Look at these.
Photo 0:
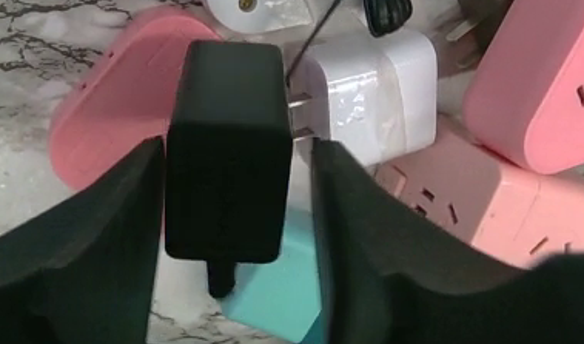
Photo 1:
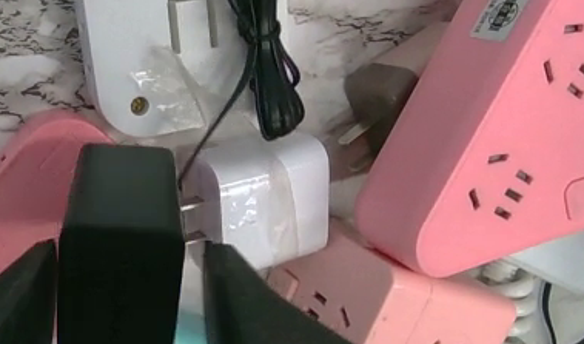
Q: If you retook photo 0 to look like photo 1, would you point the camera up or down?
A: Up.
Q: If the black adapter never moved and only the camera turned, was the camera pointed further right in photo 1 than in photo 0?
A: Yes.
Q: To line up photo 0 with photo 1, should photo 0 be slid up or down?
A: Down.
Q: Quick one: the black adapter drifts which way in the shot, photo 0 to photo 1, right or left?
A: Left.
